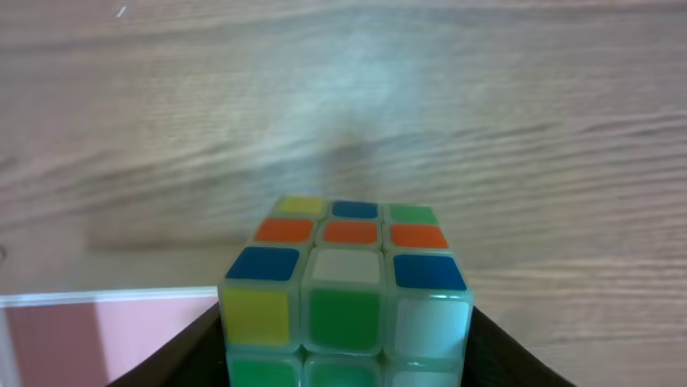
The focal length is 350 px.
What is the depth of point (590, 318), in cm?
30.8
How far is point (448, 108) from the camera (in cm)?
28.1
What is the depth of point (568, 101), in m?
0.278
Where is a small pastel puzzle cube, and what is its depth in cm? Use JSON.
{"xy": [259, 286], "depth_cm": 7.2}
